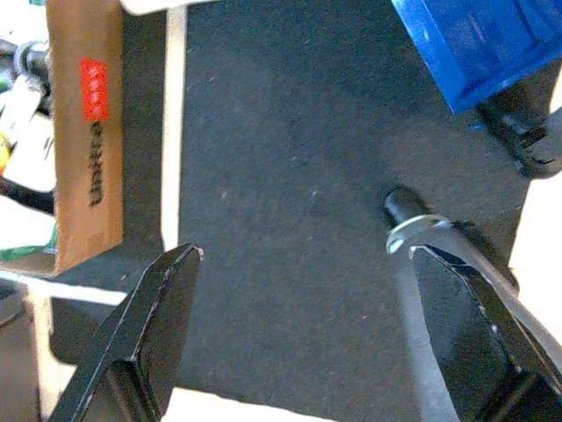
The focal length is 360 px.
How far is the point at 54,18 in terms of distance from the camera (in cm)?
47.2

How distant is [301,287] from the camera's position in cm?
68.6

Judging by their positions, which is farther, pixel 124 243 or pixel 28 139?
pixel 124 243

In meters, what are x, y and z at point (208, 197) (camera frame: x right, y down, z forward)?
(-0.145, -0.024, 0.691)

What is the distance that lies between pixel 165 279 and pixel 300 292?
623 mm

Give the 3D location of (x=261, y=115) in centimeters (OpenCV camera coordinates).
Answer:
(-4.0, -16.9, 64.2)

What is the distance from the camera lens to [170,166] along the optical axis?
2.259ft

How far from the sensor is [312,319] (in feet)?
2.276

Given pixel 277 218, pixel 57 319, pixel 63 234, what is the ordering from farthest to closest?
pixel 57 319 > pixel 277 218 > pixel 63 234

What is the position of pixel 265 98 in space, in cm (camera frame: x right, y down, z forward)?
(-3.2, -19.7, 63.5)

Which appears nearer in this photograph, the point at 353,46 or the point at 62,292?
the point at 353,46

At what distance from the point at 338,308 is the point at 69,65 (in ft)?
1.947

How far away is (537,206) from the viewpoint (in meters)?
0.584

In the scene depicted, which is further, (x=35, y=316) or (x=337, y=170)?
(x=35, y=316)

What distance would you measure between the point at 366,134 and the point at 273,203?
0.679ft

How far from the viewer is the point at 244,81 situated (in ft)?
2.092

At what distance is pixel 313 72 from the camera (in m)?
0.610

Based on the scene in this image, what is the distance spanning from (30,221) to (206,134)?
1.080ft

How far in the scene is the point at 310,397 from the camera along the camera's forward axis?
2.392ft

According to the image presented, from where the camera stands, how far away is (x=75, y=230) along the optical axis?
56.4 cm

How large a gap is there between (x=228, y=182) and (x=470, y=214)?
43.1 centimetres

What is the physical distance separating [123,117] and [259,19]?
0.305 meters

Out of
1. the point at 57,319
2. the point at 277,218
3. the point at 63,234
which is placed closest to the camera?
the point at 63,234
